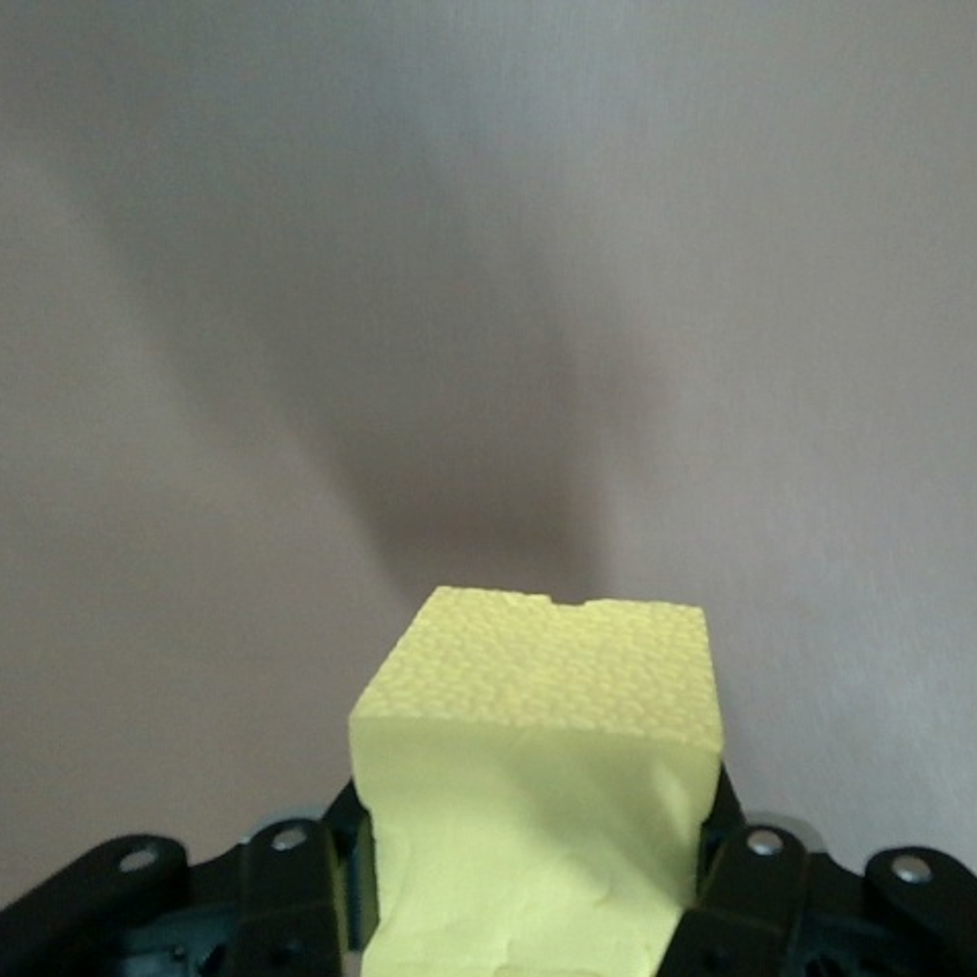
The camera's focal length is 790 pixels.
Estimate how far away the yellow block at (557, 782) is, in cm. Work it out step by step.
Real span ≈ 5.5 cm
Endpoints: (357, 782), (715, 782)
Span in pixels = 715 − 357 = 358 px
Depth = focal length × real span / span in pixels = 790 × 5.5 / 358 = 12.1 cm
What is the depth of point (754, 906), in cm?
9.3
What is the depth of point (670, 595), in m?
0.253
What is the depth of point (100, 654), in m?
0.266
